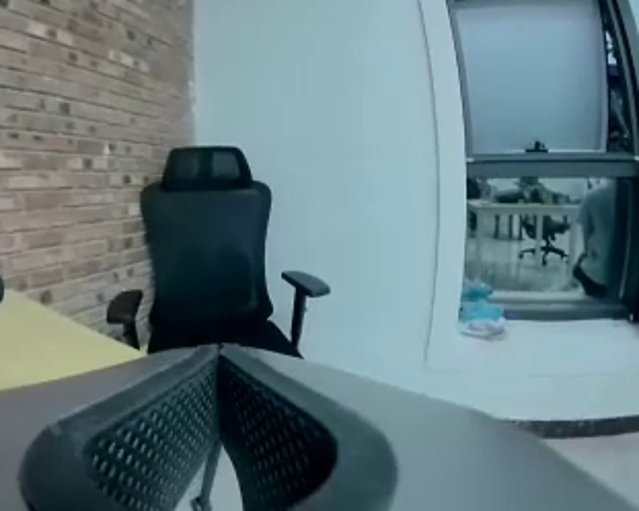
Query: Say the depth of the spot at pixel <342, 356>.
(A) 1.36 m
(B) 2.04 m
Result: (A) 1.36 m
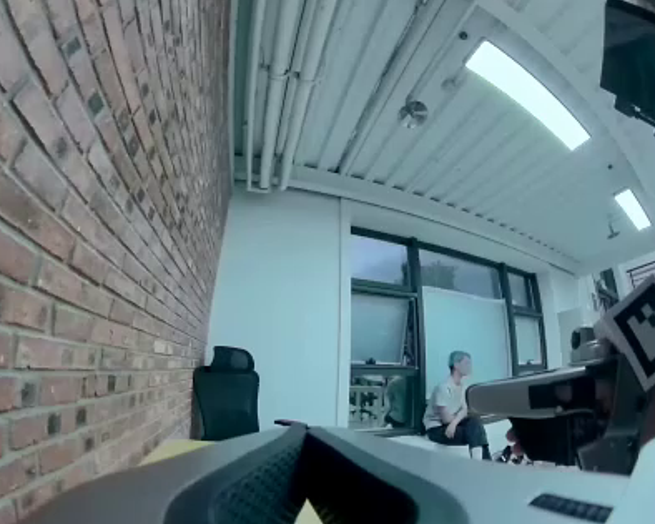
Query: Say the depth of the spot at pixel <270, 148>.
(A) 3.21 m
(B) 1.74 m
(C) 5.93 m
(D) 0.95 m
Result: (B) 1.74 m
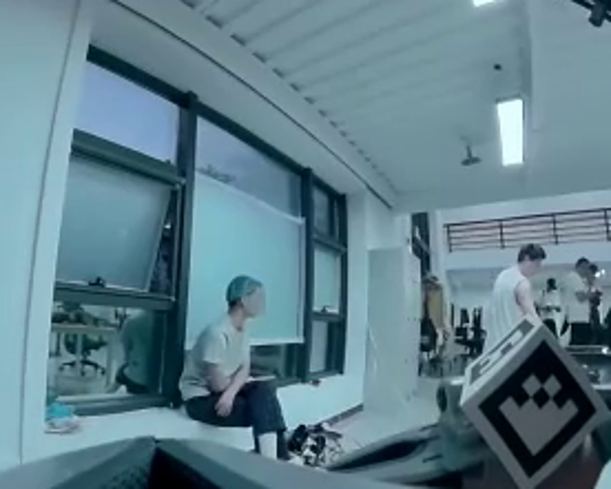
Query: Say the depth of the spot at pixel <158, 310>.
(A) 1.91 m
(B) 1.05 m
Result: (A) 1.91 m
